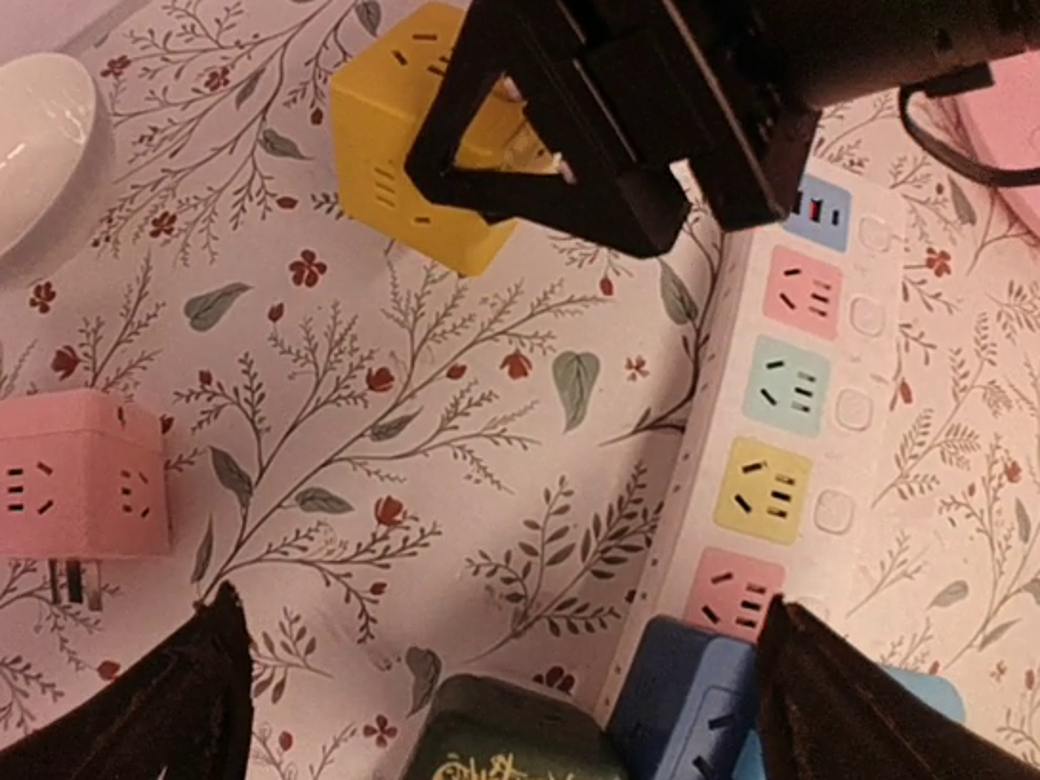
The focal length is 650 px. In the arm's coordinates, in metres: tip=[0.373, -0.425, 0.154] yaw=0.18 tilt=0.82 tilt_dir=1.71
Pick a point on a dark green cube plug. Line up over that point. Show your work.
Dark green cube plug: pixel (493, 729)
Spot straight below the gripper: (488, 595)
Error right in the image: about -0.001 m
Error up in the image: about -0.031 m
Image right, in the arm's axes = (cos(yaw), sin(yaw)) = (cos(0.18), sin(0.18)) = (0.984, 0.179)
Image up, in the arm's axes = (-sin(yaw), cos(yaw)) = (-0.179, 0.984)
Move = error right * image right + error up * image up = -0.001 * (0.984, 0.179) + (-0.031) * (-0.179, 0.984) = (0.005, -0.031) m
New position = tip + move = (0.373, -0.425) + (0.005, -0.031) = (0.378, -0.456) m
Distance to move = sqrt(0.005^2 + (-0.031)^2) = 0.031 m
Already lined up (within 0.02 m)? 0.031 >= 0.02, so no
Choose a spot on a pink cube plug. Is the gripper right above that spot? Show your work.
Pink cube plug: pixel (73, 487)
Spot straight below the gripper: (488, 595)
Error right in the image: about -0.142 m
Error up in the image: about 0.028 m
Image right, in the arm's axes = (cos(yaw), sin(yaw)) = (cos(0.18), sin(0.18)) = (0.984, 0.179)
Image up, in the arm's axes = (-sin(yaw), cos(yaw)) = (-0.179, 0.984)
Move = error right * image right + error up * image up = -0.142 * (0.984, 0.179) + 0.028 * (-0.179, 0.984) = (-0.145, 0.002) m
New position = tip + move = (0.373, -0.425) + (-0.145, 0.002) = (0.228, -0.423) m
Distance to move = sqrt((-0.145)^2 + 0.002^2) = 0.145 m
Lined up (within 0.02 m)? 0.145 >= 0.02, so no
